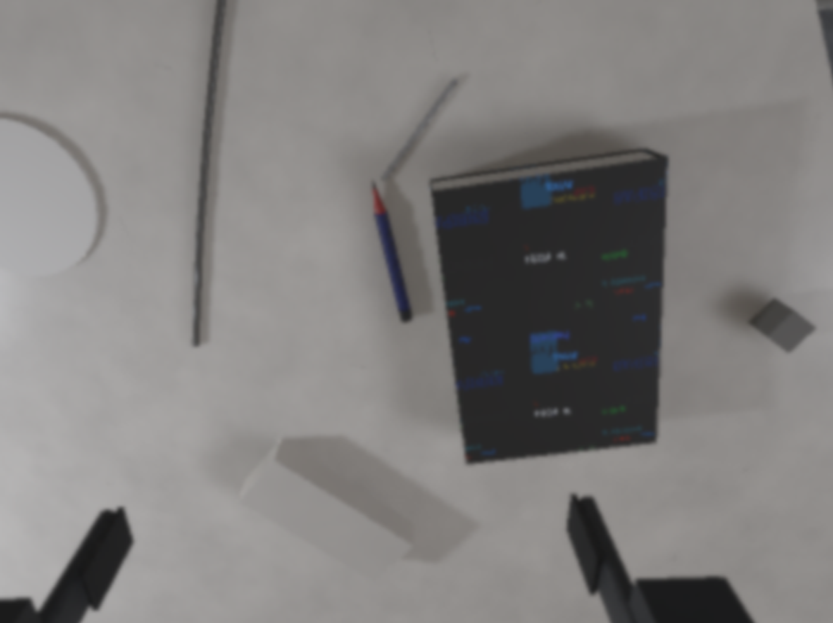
Prompt: Align with the driver bit: left or right?
Response: Right.

Prompt: Is the book at a distance of less than 20 in from the tips of the gripper fingers? Yes or no?
Response: Yes.

Prompt: Ignoring left-right and up-down, how far ahead of the fingers along the gripper's pointing direction is the spot at pixel (222,55), in inches?
Response: 11.4 in.

Prompt: how far ahead of the gripper tips is the block seen at (781,324) along its axis
In inches, please.
Response: 9.9 in.

Prompt: If I want the fingers aimed exactly at the spot at pixel (222,55), how do I shift them without going forward, in inches?
Response: 3.5 in left, then 3.0 in up.

